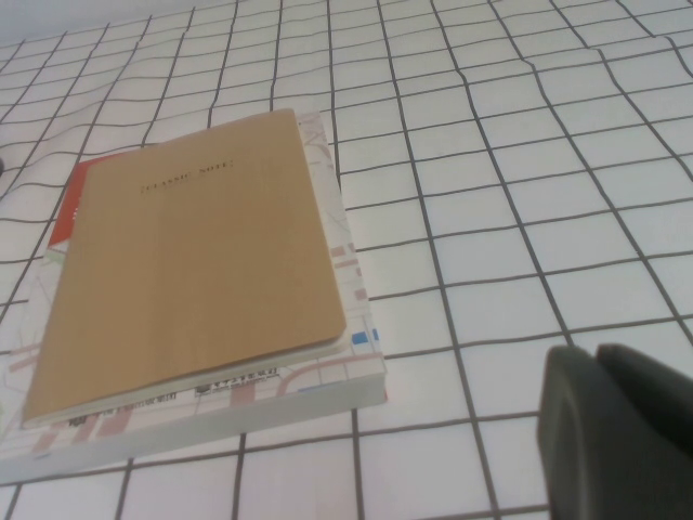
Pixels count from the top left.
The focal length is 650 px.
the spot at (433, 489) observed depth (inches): 9.4
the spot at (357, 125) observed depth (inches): 17.7
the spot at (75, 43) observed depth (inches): 26.8
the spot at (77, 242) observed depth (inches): 14.4
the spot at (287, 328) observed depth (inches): 11.1
